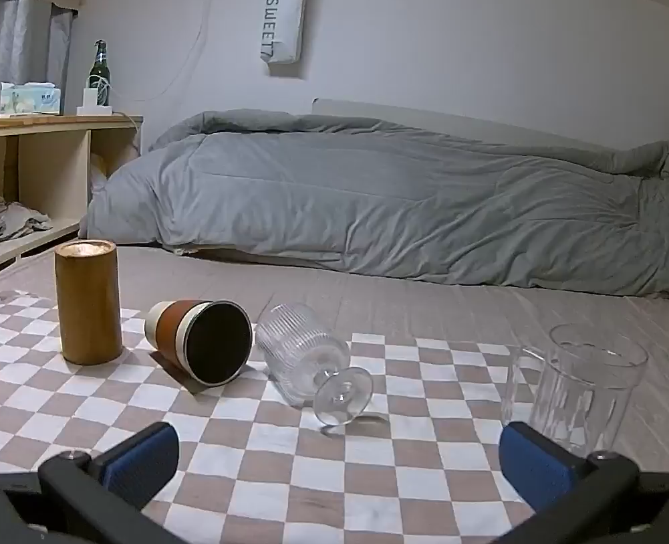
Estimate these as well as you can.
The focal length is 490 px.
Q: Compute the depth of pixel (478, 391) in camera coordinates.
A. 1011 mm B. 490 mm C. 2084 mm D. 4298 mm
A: B.
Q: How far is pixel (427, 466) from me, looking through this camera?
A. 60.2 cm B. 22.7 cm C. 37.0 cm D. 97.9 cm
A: C.
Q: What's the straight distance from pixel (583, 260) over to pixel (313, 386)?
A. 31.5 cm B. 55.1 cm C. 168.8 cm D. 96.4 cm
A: D.
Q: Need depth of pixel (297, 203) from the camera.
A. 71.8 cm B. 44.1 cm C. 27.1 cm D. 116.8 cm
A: D.
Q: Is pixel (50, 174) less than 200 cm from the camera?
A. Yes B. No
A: A.
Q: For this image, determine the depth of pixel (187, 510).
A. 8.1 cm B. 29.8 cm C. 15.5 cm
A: B.
